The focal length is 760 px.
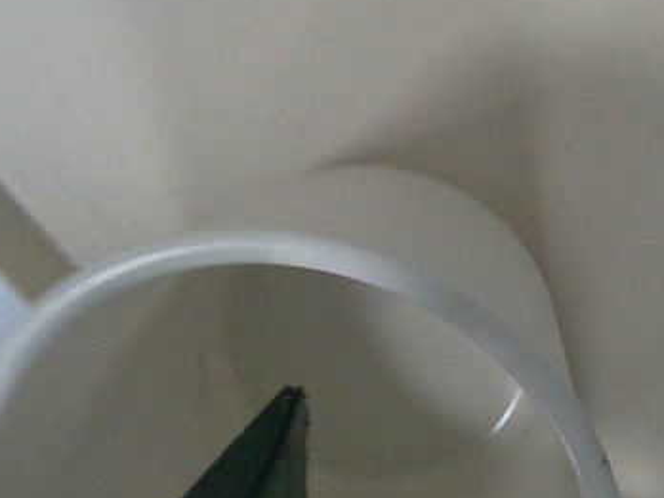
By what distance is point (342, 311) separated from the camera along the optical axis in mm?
180

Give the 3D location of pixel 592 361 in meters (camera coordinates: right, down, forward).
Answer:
(0.062, 0.027, 0.175)

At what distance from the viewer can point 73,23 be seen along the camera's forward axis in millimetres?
180

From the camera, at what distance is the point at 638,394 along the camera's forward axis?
0.572ft

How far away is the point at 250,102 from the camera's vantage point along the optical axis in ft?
0.577

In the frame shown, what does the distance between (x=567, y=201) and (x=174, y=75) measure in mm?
94

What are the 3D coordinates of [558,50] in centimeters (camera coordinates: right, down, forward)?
(4.9, -4.3, 15.9)

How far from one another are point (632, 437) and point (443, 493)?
0.048 meters

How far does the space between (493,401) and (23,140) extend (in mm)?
128

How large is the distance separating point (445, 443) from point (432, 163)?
0.069 metres

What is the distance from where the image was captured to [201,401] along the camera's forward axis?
0.570ft

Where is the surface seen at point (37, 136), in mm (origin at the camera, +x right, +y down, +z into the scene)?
(-69, -27, 188)

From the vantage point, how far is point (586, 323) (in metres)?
0.173

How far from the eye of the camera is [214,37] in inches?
6.85

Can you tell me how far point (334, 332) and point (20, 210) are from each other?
0.082 meters

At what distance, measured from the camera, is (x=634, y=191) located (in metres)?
0.163

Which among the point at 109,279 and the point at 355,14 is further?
the point at 355,14

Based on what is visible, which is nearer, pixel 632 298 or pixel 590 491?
pixel 590 491

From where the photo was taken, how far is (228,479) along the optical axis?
83 mm

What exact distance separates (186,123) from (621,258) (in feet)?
0.344
